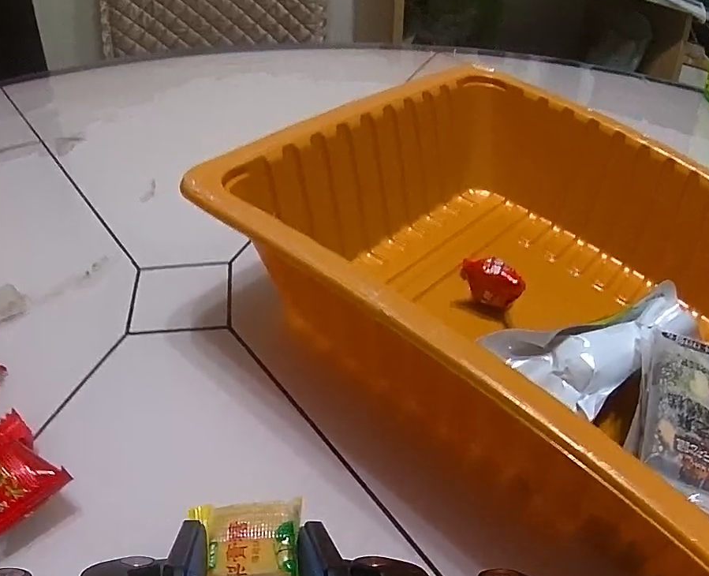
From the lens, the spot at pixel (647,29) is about 1.03 m away.
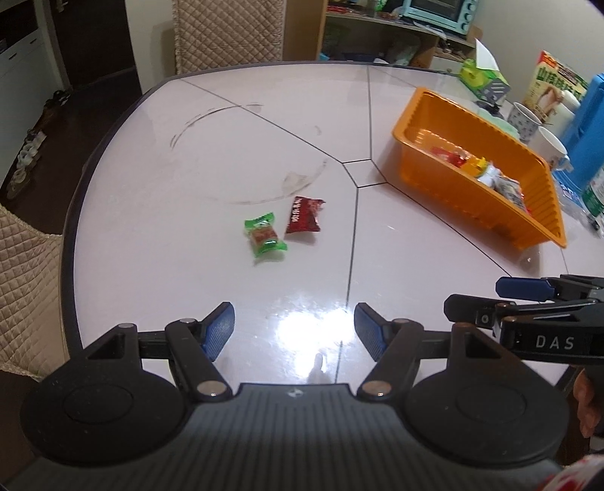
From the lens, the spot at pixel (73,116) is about 1.60 m away.
